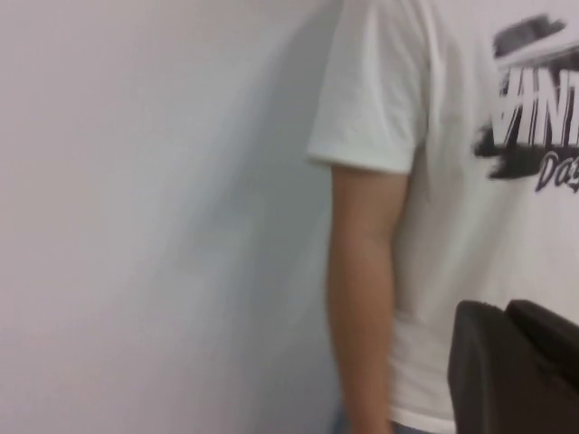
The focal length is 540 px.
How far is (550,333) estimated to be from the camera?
3.71 inches

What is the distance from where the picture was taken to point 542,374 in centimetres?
8.0

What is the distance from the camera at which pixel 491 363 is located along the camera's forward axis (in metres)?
0.083

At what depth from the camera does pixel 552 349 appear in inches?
3.45

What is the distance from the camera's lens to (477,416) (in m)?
0.069

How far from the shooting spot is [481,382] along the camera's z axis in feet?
0.257

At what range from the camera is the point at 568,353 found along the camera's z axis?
0.284 ft
